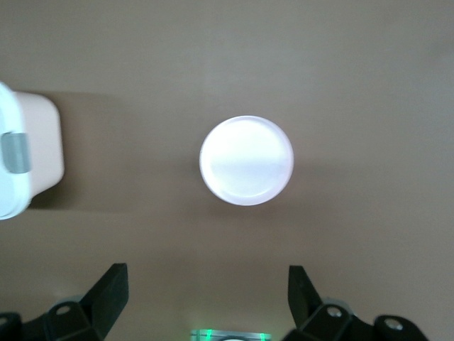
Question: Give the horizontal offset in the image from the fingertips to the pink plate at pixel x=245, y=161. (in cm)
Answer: right: 5.0

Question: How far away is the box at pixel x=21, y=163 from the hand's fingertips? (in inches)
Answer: 17.1

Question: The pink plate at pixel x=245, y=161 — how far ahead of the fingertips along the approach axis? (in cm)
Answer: 41.6

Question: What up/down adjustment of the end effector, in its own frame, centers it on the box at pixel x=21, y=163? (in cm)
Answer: up: 4.0

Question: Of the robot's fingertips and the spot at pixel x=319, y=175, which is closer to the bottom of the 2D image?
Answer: the robot's fingertips

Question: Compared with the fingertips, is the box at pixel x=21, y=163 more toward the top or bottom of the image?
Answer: top

